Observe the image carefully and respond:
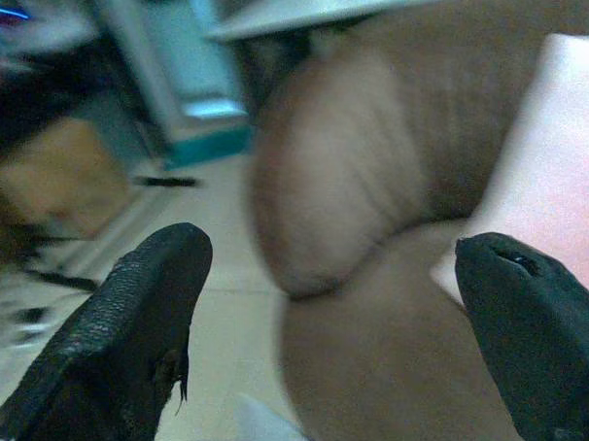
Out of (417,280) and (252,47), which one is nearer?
(417,280)

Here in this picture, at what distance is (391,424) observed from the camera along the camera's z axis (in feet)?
1.587

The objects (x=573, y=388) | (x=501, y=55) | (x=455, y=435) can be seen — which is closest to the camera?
(x=573, y=388)

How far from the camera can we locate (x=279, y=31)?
889 mm

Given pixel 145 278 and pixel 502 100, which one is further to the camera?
pixel 502 100

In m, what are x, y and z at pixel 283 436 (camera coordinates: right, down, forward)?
(-0.014, 0.279, 0.512)

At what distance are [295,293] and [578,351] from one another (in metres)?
0.628

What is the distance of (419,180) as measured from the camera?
712mm

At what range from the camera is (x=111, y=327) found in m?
0.064

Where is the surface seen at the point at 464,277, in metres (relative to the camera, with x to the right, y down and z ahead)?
(0.045, 0.015, 0.105)

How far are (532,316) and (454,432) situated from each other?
0.469 metres

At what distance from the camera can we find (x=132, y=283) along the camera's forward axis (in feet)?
0.225

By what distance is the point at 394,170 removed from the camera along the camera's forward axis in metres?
0.694

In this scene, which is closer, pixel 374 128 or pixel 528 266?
pixel 528 266

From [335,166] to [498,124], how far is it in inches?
11.12

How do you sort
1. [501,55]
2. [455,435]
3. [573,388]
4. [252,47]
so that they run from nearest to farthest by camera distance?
[573,388] → [455,435] → [501,55] → [252,47]

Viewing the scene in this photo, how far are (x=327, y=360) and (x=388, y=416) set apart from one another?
117mm

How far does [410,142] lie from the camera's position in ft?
2.250

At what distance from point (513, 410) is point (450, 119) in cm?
66.7

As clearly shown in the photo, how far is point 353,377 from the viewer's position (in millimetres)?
540

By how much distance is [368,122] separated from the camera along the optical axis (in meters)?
0.663

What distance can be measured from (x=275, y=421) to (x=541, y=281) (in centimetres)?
53.2

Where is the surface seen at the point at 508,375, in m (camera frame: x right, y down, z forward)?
(0.042, 0.030, 0.076)
